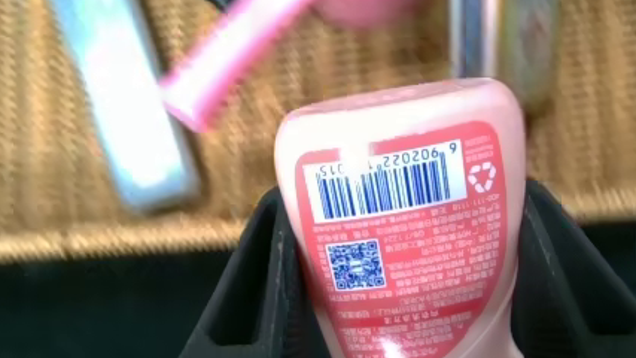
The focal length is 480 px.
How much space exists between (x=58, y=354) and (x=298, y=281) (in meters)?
0.207

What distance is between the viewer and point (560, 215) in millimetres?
95

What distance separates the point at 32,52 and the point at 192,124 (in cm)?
13.7

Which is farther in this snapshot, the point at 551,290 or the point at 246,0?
the point at 246,0

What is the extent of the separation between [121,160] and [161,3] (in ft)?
0.280

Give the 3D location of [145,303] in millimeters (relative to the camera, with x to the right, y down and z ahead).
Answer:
(-86, 63, 247)

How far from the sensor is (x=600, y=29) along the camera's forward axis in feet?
0.771

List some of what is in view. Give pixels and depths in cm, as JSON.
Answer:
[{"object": "pink bottle", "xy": [407, 285], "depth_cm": 9.5}, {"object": "translucent oblong case", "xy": [118, 84], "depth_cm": 23.5}]

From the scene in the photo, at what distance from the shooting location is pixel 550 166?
231 millimetres

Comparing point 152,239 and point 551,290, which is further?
point 152,239

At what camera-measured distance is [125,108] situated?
0.766 feet

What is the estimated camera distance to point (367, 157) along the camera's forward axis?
92 mm

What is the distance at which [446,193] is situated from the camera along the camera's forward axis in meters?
0.092

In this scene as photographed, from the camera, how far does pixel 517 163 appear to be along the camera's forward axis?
96 millimetres

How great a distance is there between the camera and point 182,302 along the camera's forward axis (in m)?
0.245

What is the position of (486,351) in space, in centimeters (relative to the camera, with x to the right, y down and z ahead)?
(3.7, 3.7, 10.0)

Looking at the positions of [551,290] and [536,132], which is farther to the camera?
[536,132]

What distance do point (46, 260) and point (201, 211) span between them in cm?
8.5
